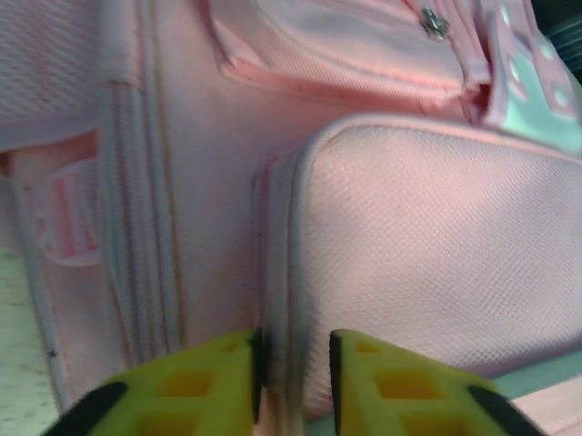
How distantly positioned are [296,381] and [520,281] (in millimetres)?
119

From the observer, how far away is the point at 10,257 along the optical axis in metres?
0.15

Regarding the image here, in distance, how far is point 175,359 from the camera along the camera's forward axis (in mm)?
73

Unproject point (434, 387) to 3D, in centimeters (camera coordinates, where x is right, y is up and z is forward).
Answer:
(2.6, -3.1, 6.5)

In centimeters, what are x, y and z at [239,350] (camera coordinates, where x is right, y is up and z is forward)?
(-1.1, -2.9, 7.7)

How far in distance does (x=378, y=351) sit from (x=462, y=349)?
7.2 centimetres

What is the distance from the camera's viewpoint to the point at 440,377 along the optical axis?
65mm

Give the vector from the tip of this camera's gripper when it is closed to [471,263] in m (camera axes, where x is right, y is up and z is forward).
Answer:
(0.071, 0.016, 0.048)

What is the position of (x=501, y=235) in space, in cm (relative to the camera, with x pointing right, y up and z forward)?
(9.2, -0.8, 15.3)

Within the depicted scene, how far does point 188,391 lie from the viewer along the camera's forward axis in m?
0.07

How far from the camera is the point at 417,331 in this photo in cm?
12.3

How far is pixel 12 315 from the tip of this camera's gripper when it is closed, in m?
0.13

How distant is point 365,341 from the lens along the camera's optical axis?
0.08 m

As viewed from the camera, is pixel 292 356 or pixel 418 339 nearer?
pixel 292 356

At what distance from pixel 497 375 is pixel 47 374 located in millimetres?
185

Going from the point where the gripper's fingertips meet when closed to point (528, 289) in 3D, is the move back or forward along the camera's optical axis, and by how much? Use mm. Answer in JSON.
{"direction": "forward", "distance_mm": 61}

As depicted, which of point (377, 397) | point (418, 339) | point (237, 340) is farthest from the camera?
point (418, 339)

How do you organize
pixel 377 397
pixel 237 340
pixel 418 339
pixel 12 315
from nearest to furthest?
pixel 377 397
pixel 237 340
pixel 418 339
pixel 12 315

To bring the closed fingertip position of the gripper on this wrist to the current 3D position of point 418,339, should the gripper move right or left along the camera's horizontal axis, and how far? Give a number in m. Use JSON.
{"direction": "right", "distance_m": 0.043}

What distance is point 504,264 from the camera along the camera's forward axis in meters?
0.15

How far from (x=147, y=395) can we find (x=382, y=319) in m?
0.08

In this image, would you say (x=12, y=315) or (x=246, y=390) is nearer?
(x=246, y=390)

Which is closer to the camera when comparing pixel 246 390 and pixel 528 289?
pixel 246 390

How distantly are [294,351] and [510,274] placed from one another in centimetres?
11.3

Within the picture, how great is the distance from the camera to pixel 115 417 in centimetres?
5.4

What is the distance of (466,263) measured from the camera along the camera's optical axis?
0.14 metres

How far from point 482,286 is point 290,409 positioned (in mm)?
97
